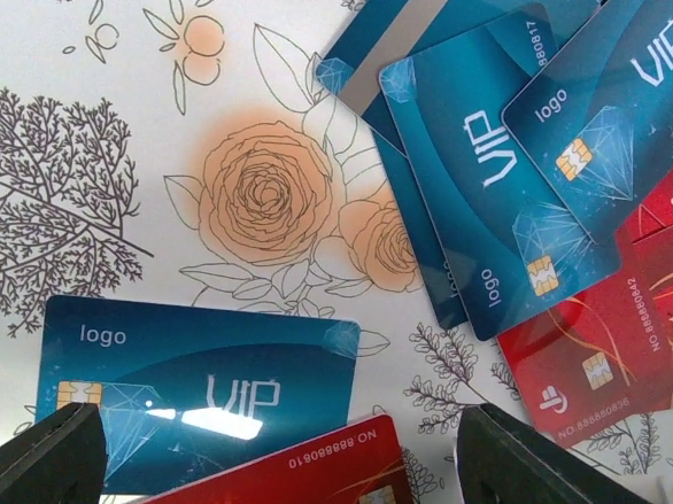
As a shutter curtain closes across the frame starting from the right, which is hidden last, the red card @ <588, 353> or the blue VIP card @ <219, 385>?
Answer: the blue VIP card
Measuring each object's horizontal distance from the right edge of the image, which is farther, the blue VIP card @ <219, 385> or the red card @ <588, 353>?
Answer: the blue VIP card
